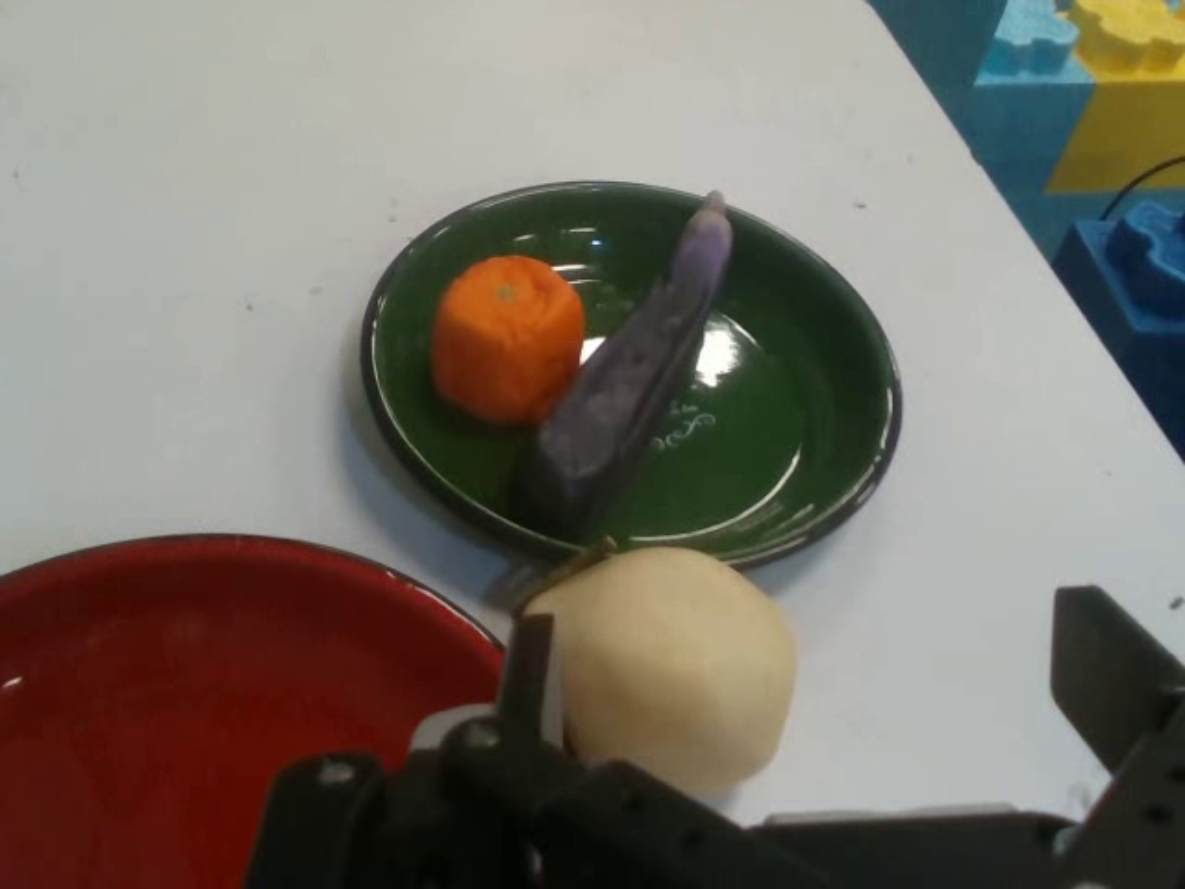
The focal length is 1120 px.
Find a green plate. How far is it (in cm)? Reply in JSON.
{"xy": [815, 486], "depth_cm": 46.0}
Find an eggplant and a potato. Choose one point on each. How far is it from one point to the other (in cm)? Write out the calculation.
Eggplant: at (621, 386), depth: about 43.9 cm
Potato: at (671, 662), depth: about 33.5 cm
Offset across the image: about 8.9 cm
Depth offset = 43.9 - 33.5 = 10.4 cm
Total distance = sqrt(offset across the image^2 + depth offset^2) = sqrt(8.9^2 + 10.4^2) = 13.7 cm
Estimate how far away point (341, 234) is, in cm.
53.6
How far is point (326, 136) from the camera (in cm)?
58.4
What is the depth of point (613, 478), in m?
0.423
